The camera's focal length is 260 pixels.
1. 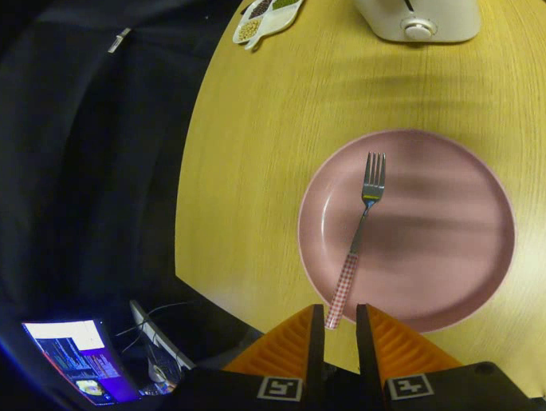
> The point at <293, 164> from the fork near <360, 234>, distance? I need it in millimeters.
approx. 135 millimeters
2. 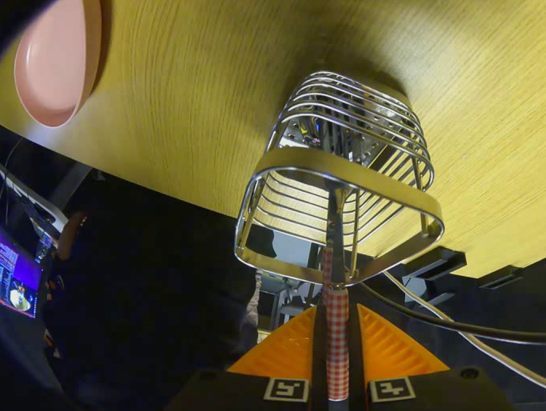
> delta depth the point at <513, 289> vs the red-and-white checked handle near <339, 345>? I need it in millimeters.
approx. 361 millimeters
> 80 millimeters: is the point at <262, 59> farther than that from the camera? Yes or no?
yes
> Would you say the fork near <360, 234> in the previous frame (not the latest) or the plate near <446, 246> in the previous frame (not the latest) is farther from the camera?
the fork
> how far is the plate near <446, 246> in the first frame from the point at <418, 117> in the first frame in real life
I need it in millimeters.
approx. 149 millimeters
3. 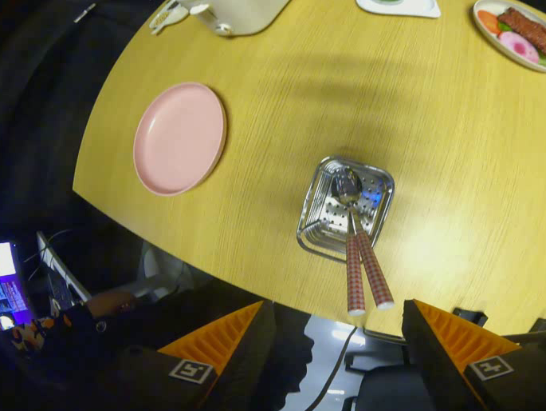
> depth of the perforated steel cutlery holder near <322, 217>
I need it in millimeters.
approx. 311 millimeters
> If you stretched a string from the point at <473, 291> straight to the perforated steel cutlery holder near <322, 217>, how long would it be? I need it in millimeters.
approx. 242 millimeters
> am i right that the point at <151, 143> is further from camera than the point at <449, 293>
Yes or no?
yes
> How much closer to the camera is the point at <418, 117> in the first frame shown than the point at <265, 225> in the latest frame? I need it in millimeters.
150 millimeters
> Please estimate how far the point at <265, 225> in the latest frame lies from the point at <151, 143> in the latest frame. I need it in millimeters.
approx. 289 millimeters
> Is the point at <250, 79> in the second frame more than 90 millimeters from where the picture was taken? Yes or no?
yes
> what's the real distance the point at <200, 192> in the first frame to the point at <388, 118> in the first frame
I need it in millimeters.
approx. 355 millimeters
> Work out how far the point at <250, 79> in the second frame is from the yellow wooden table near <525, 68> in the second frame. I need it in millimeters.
approx. 179 millimeters
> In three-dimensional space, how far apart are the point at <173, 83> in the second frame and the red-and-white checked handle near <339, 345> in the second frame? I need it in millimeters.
approx. 222 millimeters
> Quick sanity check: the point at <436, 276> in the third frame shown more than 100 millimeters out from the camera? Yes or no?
yes
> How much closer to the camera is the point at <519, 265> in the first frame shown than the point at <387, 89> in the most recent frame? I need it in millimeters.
148 millimeters
